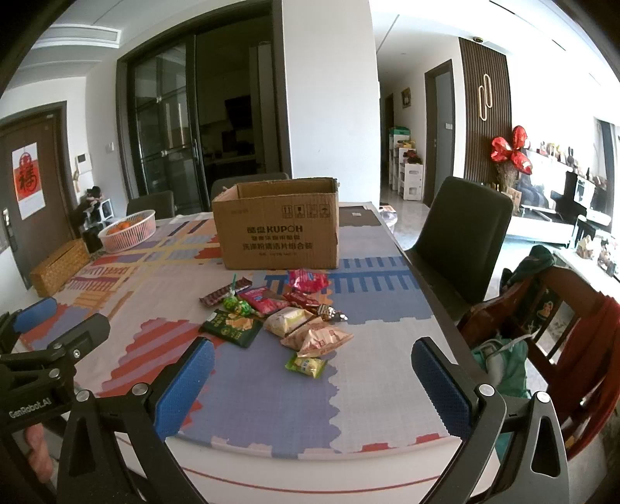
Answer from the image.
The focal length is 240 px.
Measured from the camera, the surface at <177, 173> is 1668 millimetres away.
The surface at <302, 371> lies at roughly 259 millimetres from the camera.
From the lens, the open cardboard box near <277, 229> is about 421 millimetres away.
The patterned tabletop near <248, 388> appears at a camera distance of 245 millimetres.
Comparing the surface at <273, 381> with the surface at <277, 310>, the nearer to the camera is the surface at <273, 381>.
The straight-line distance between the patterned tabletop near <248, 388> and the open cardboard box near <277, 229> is 272 millimetres.
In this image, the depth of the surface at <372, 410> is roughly 212 millimetres.
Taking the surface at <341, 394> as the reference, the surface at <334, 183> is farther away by 248 millimetres.
